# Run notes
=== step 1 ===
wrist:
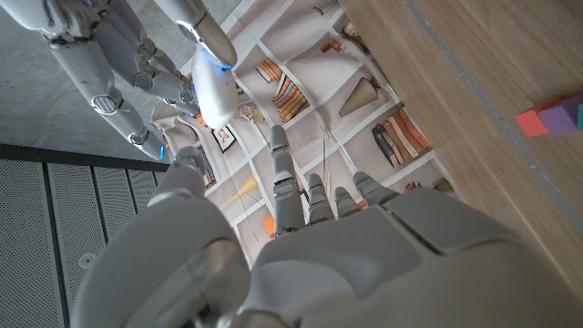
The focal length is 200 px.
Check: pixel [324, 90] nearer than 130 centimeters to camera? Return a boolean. true
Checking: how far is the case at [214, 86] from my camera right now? 15 centimeters
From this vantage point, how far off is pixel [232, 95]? 16 centimeters
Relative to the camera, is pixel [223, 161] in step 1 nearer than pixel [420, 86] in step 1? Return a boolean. false
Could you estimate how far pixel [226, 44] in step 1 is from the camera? 14 centimeters
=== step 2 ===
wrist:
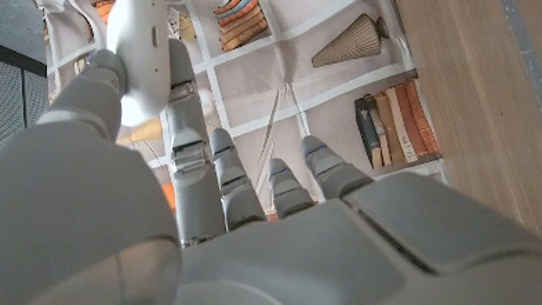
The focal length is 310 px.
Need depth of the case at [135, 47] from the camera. 12 centimeters
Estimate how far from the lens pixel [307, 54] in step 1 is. 69 centimeters
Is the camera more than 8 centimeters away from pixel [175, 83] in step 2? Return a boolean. true
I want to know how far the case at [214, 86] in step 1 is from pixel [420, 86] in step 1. 47 centimeters
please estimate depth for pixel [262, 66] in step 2 65 centimeters
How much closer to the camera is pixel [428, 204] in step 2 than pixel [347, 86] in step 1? 56 centimeters
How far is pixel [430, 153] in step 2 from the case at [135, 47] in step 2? 57 centimeters
